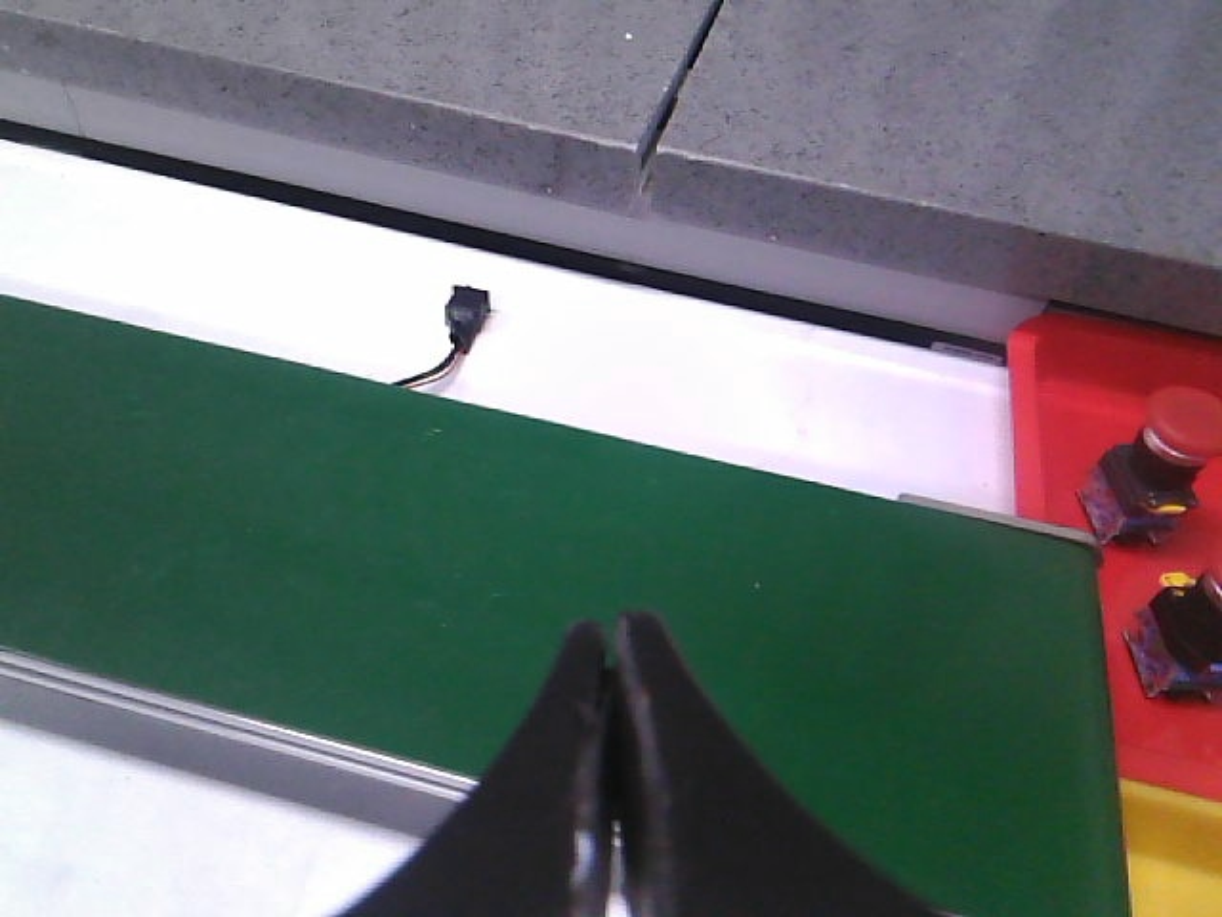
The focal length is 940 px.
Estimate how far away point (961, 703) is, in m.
0.319
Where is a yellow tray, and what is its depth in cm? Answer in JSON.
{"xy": [1169, 862], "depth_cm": 35.3}
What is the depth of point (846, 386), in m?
0.507
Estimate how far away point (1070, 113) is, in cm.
52.2
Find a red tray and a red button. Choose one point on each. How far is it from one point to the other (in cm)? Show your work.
Red tray: pixel (1060, 383), depth ≈ 50.9 cm
Red button: pixel (1175, 430), depth ≈ 39.9 cm
Gap across the image ≈ 2.7 cm
Depth gap = 50.9 - 39.9 = 11.0 cm
Straight-line distance = √(gap across the image² + depth gap²) = √(2.7² + 11.0²) = 11.3 cm
